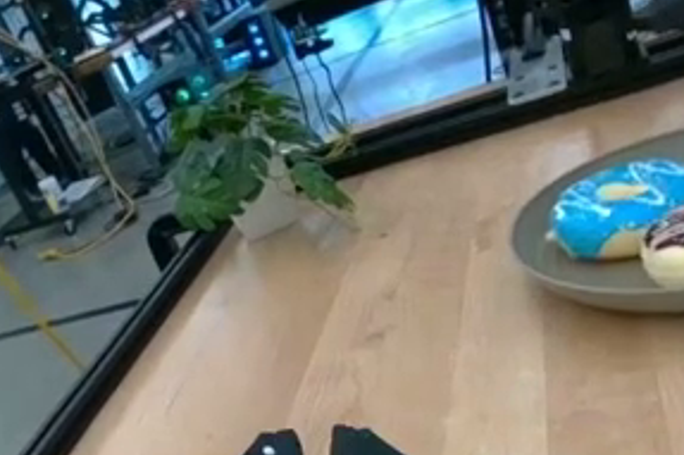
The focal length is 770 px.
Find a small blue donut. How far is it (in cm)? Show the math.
Pixel: (606, 208)
Opposite edges: (566, 252), (672, 160)
Span in pixels = √((672 − 566)² + (252 − 160)²) = 140 px
Actual span ≈ 8.2 cm
Distance from the camera = focal length × actual span ÷ span in pixels = 770 × 8.2 ÷ 140 = 45.1 cm
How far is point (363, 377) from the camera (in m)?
0.448
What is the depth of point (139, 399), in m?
0.547
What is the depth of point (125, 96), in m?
4.283
